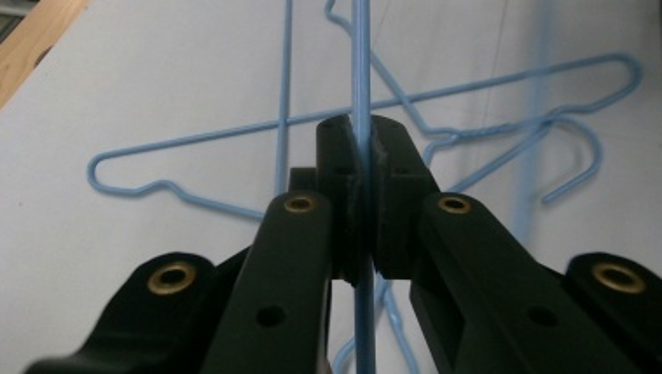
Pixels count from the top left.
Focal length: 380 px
nearer of point <489, 259> and point <63, 90> ... Point <489, 259>.
depth at point <233, 20> ... 335 mm.
point <596, 235> observed depth ... 212 mm.
far object point <346, 74> vs point <124, 37> ... Point <124, 37>.
measured depth of point <390, 304> ... 210 mm.
direct distance point <124, 37>–point <596, 235> ... 399 mm.
